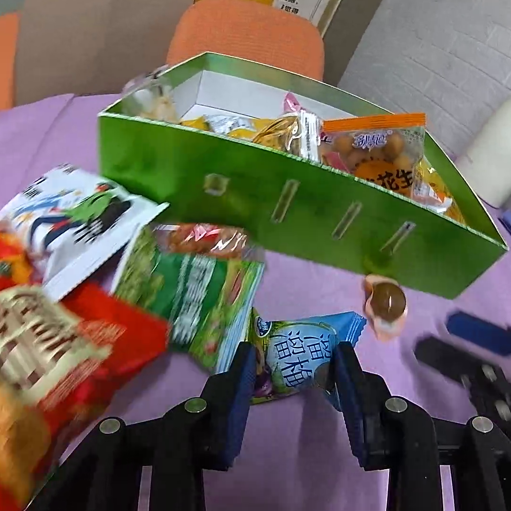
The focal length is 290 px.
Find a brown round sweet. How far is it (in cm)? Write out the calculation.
Pixel: (387, 300)
Edge pixels: (388, 282), (388, 321)
Span in pixels = 321 - 282 = 39 px
Physical span ≈ 2.5 cm
Depth = focal length · physical span / span in pixels = 290 · 2.5 / 39 = 18.6 cm
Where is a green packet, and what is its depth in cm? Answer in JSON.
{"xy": [203, 293], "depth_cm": 12.4}
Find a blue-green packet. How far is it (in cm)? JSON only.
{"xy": [292, 349], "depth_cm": 11.4}
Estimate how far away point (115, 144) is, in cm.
12.1
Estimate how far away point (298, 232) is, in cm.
17.0
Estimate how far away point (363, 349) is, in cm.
16.3
